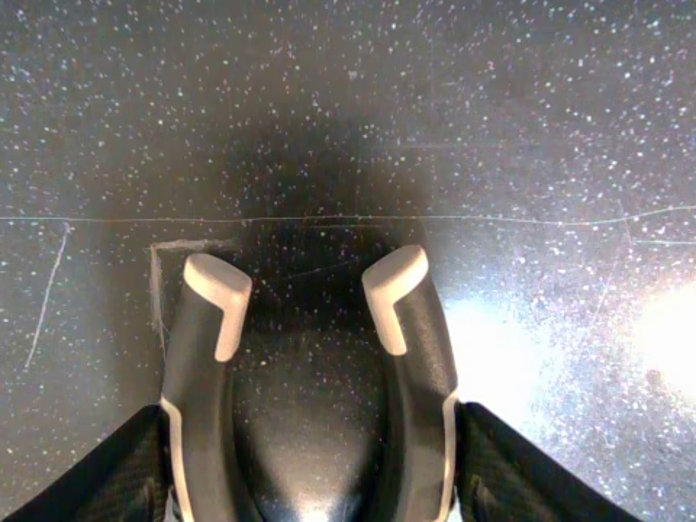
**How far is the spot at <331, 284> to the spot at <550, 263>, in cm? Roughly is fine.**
5 cm

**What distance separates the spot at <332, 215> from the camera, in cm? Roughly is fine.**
10 cm

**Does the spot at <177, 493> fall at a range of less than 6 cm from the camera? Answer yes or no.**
No

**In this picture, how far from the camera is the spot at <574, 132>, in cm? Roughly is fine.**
10 cm

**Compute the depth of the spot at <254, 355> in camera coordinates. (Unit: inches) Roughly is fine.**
4 in

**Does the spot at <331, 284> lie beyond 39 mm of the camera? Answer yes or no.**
Yes

